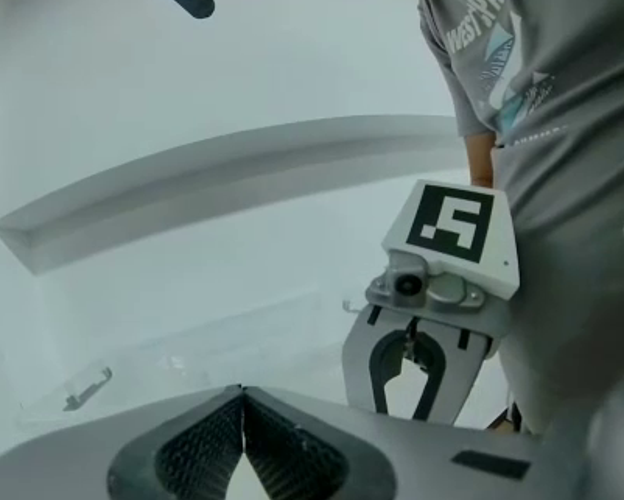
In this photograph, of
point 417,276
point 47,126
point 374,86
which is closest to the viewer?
point 417,276

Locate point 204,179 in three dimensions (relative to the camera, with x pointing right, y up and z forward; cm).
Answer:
(-29.8, 20.8, 61.3)

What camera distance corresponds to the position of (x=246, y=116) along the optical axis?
0.501 m

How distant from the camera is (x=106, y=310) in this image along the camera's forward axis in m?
0.483

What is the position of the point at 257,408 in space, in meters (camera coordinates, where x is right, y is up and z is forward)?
(-0.020, -0.066, 0.084)

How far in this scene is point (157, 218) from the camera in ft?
1.833

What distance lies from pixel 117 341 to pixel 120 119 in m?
0.607

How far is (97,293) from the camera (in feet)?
1.559

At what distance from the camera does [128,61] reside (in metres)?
0.392

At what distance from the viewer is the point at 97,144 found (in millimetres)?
371

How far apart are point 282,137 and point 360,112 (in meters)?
0.222

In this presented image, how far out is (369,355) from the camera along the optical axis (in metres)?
0.163

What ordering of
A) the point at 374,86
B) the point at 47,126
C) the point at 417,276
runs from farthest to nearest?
the point at 374,86 → the point at 47,126 → the point at 417,276

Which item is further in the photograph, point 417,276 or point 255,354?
point 255,354

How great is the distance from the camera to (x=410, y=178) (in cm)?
87.0

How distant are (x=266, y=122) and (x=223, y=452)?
0.595m

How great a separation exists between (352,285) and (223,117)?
598 mm

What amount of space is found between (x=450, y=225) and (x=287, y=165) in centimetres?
62.0

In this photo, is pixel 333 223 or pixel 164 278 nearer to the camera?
pixel 164 278

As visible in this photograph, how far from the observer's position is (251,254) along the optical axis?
653 millimetres

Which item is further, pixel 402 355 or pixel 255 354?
pixel 255 354

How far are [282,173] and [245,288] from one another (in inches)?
14.29

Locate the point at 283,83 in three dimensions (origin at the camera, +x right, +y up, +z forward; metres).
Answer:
(-0.049, 0.424, 0.538)
